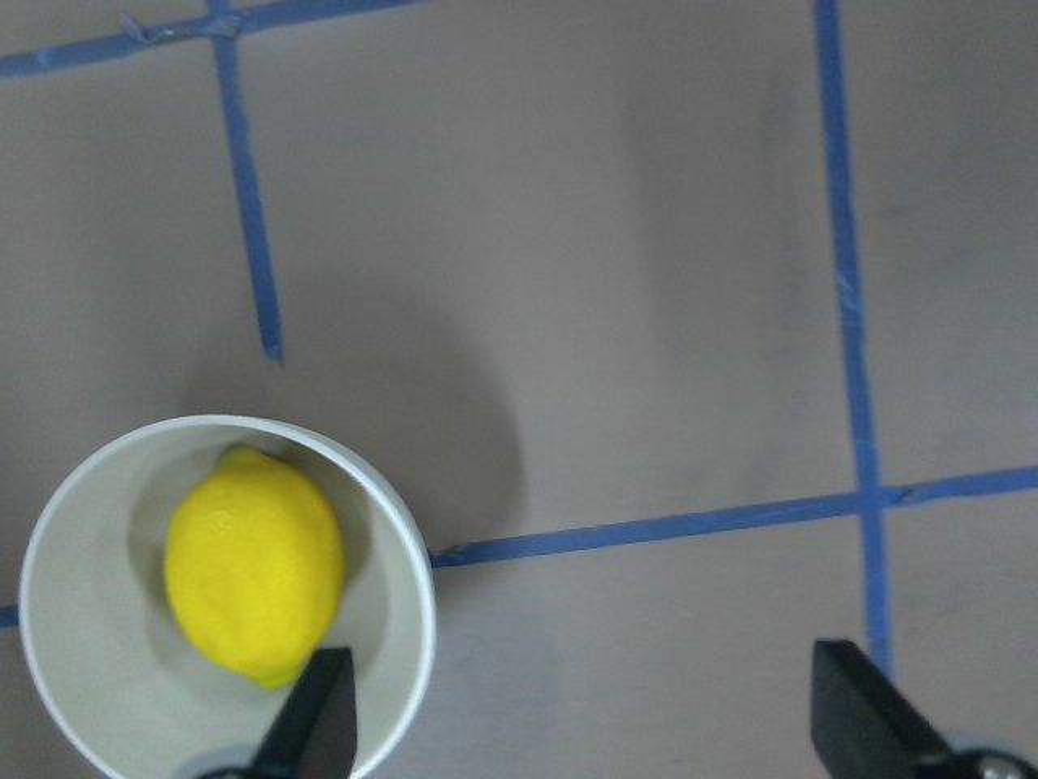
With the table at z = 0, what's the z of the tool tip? ~16.8 centimeters.
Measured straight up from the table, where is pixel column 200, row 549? ~5.5 centimeters.
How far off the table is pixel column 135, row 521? ~2.6 centimeters.
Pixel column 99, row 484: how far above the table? ~5.6 centimeters.
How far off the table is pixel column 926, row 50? ~0.0 centimeters.
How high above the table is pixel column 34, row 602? ~5.9 centimeters.
